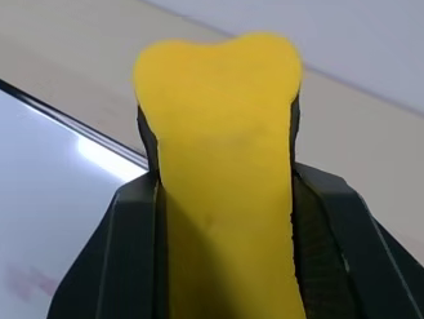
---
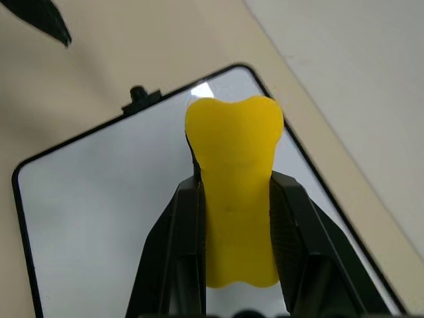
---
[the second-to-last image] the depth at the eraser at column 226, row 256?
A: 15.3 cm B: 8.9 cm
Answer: B
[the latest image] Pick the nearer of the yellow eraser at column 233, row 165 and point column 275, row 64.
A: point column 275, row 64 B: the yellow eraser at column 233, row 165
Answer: B
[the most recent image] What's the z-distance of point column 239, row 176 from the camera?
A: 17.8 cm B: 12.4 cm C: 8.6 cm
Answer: C
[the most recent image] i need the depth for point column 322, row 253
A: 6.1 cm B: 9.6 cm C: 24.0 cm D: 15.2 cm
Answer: A
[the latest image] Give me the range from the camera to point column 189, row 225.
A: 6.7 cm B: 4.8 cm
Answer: A
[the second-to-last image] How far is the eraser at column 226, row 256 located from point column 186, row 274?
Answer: 0.8 cm
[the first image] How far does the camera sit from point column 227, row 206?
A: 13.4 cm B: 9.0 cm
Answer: B
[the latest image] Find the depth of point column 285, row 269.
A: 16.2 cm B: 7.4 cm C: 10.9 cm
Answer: B
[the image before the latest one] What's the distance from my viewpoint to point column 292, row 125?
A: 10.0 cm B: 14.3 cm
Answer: A
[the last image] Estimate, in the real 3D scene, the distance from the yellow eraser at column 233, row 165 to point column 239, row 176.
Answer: 0.4 cm
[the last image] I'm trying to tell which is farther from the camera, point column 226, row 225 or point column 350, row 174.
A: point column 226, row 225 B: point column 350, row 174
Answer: B
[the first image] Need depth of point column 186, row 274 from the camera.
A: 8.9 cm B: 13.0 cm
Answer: A
